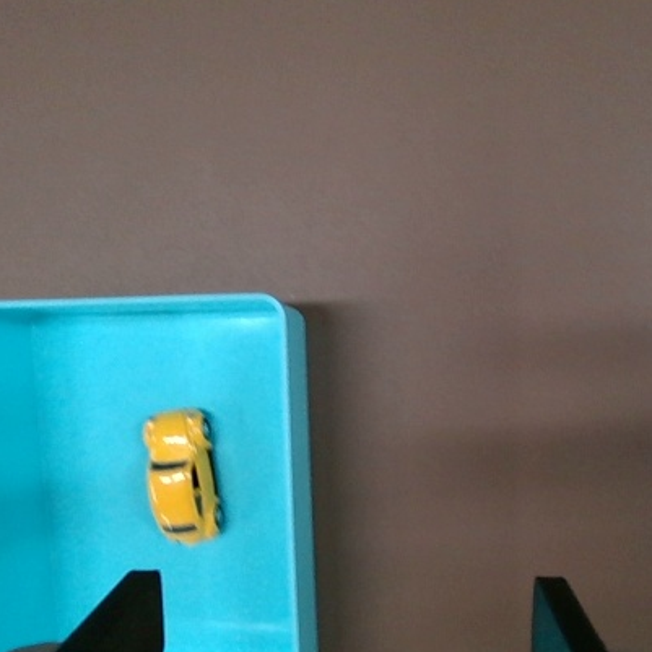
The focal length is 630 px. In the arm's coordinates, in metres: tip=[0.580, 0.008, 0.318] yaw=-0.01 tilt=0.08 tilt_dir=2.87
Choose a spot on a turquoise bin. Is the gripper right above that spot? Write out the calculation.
Turquoise bin: at (43, 391)
Where the gripper would land: (407, 427)
Error right in the image ~ -0.288 m
Error up in the image ~ 0.031 m
Image right, in the arm's axes = (cos(yaw), sin(yaw)) = (cos(-0.01), sin(-0.01)) = (1.000, -0.010)
Image up, in the arm's axes = (-sin(yaw), cos(yaw)) = (0.010, 1.000)
Move = error right * image right + error up * image up = -0.288 * (1.000, -0.010) + 0.031 * (0.010, 1.000) = (-0.288, 0.034) m
New position = tip + move = (0.580, 0.008) + (-0.288, 0.034) = (0.292, 0.042) m
Distance to move = sqrt((-0.288)**2 + 0.034**2) = 0.290 m
Lined up (within 0.02 m)? 0.290 >= 0.02, so no
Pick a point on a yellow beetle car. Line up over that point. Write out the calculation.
Yellow beetle car: at (182, 490)
Where the gripper would land: (407, 427)
Error right in the image ~ -0.166 m
Error up in the image ~ -0.042 m
Image right, in the arm's axes = (cos(yaw), sin(yaw)) = (cos(-0.01), sin(-0.01)) = (1.000, -0.010)
Image up, in the arm's axes = (-sin(yaw), cos(yaw)) = (0.010, 1.000)
Move = error right * image right + error up * image up = -0.166 * (1.000, -0.010) + (-0.042) * (0.010, 1.000) = (-0.166, -0.040) m
New position = tip + move = (0.580, 0.008) + (-0.166, -0.040) = (0.414, -0.032) m
Distance to move = sqrt((-0.166)**2 + (-0.040)**2) = 0.171 m
Lined up already (within 0.02 m)? 0.171 >= 0.02, so no
